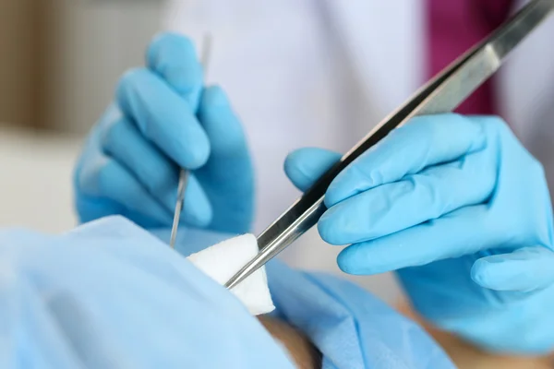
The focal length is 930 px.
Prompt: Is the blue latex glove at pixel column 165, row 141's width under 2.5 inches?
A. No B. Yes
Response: A

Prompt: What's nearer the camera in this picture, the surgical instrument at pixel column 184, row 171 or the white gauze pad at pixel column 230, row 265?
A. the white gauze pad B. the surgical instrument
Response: A

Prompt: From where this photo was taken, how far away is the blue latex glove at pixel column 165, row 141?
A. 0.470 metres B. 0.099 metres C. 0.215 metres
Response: A

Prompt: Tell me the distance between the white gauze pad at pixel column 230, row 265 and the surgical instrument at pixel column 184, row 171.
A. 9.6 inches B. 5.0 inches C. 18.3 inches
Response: B

